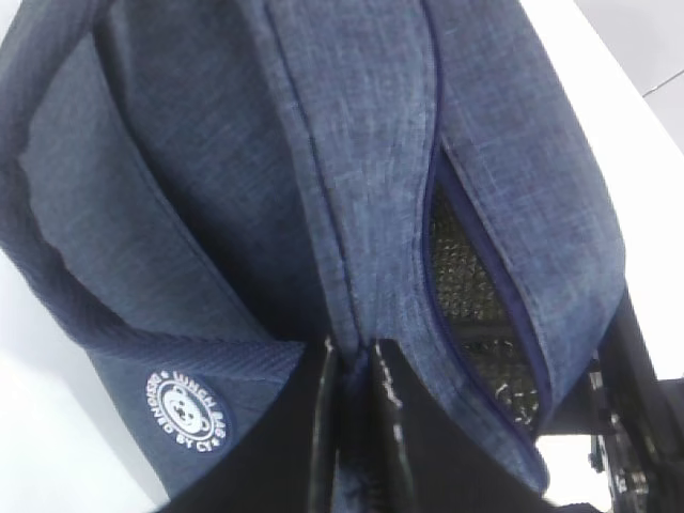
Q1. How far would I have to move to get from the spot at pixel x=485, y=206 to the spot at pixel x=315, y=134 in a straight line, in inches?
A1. Roughly 2.4 in.

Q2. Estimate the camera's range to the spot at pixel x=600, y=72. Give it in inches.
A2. Roughly 22.3 in.

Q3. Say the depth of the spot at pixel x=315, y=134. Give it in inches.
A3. Roughly 3.8 in.

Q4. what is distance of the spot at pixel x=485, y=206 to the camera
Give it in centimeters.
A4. Roughly 14.0 cm.

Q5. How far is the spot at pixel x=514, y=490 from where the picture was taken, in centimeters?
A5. Roughly 6.6 cm.

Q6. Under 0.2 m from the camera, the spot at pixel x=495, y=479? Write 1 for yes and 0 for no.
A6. 1

